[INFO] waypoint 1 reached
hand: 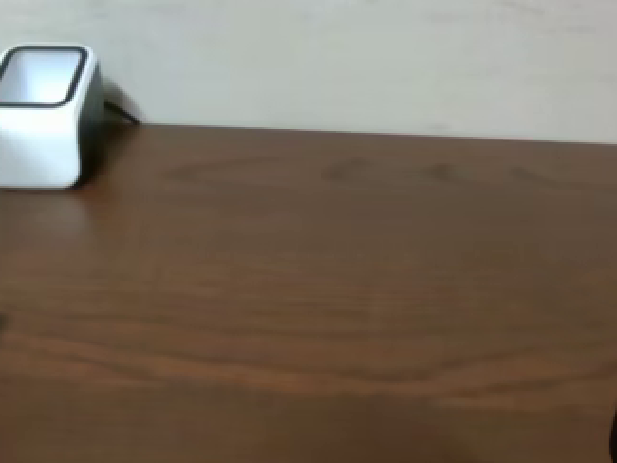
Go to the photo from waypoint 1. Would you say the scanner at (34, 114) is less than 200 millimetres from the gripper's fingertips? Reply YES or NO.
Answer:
NO
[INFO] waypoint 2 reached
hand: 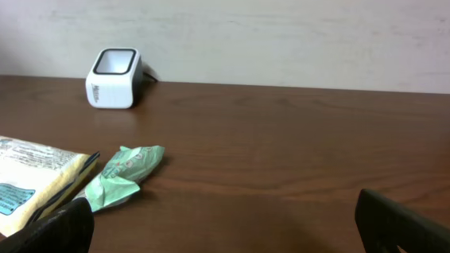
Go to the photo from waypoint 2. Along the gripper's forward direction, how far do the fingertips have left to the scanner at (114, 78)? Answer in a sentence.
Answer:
The approach depth from the fingertips to the scanner at (114, 78) is about 385 millimetres.
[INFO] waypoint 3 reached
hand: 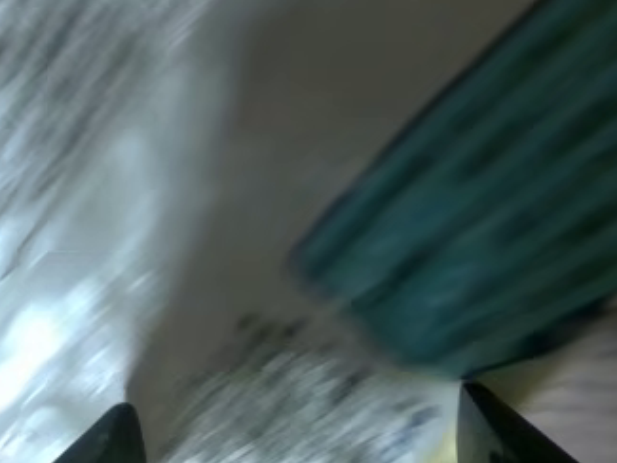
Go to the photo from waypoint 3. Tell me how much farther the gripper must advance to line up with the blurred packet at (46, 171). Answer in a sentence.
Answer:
Ignoring sideways offset, the blurred packet at (46, 171) is ahead of the fingertips along the gripper's pointing direction by 55 millimetres.
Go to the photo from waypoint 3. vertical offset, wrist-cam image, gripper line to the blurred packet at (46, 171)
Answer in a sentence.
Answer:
The up/down move of the end effector in its own frame that lines it up with the blurred packet at (46, 171) is 26 millimetres up.
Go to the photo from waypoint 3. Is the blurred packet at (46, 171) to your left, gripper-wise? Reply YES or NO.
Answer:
YES
